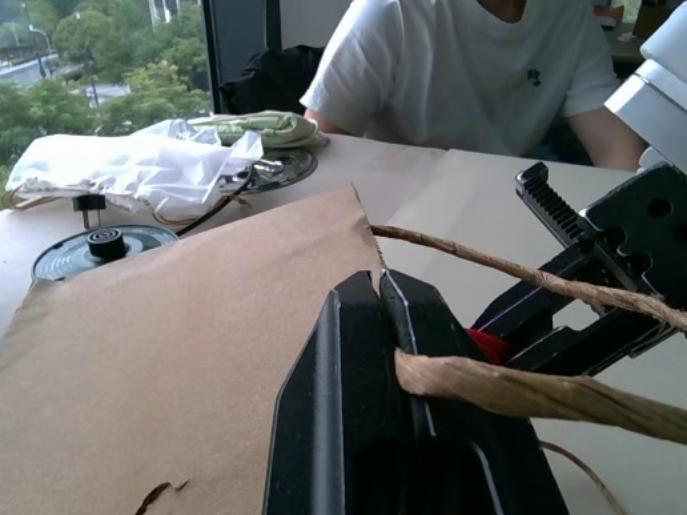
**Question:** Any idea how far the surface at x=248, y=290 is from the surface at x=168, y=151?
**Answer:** Around 16.7 inches

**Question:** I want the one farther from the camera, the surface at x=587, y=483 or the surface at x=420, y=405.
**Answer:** The surface at x=587, y=483

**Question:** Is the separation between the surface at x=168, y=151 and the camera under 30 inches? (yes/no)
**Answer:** Yes

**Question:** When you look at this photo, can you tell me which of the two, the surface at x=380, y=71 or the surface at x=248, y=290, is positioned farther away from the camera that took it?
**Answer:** The surface at x=380, y=71

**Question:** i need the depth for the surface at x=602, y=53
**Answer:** Around 33.0 inches

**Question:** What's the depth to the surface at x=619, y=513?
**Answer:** Around 9.3 inches

